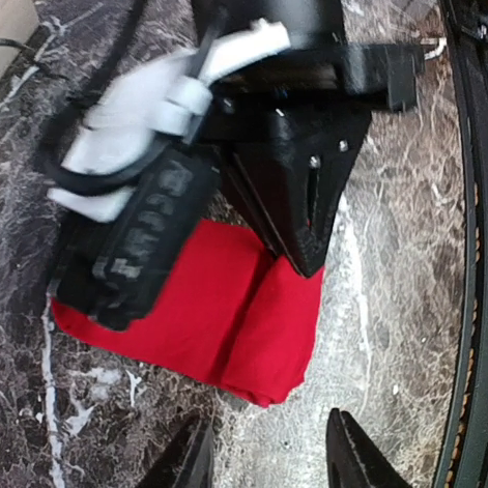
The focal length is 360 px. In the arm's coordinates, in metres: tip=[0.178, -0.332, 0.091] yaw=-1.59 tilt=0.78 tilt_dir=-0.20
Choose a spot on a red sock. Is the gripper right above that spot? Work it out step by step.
Red sock: at (230, 324)
Spot straight below the gripper: (243, 403)
Gap right in the image ≈ -0.006 m
Gap up in the image ≈ 0.037 m
Image right, in the arm's axes = (cos(yaw), sin(yaw)) = (cos(-1.59), sin(-1.59)) = (-0.019, -1.000)
Image up, in the arm's axes = (-sin(yaw), cos(yaw)) = (1.000, -0.019)
Move = gap right * image right + gap up * image up = -0.006 * (-0.019, -1.000) + 0.037 * (1.000, -0.019) = (0.037, 0.005) m
Target = tip + move = (0.178, -0.332) + (0.037, 0.005) = (0.215, -0.327) m
Length of the move = sqrt(0.037^2 + 0.005^2) = 0.037 m
Lined up (within 0.02 m)? 0.037 >= 0.02, so no
